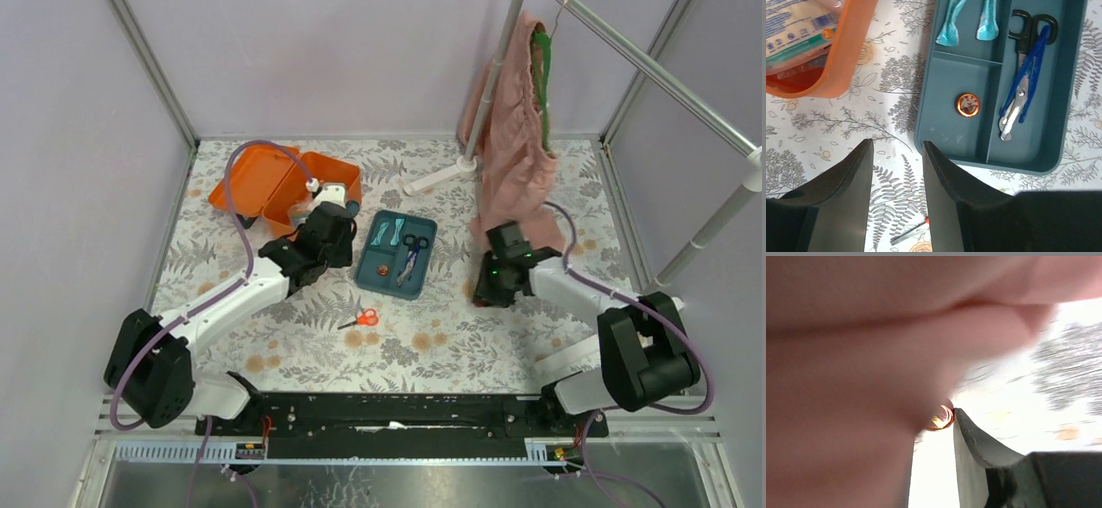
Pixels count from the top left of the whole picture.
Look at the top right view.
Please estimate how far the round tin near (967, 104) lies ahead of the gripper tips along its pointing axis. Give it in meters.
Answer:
about 0.101 meters
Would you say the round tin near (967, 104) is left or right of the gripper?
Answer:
right
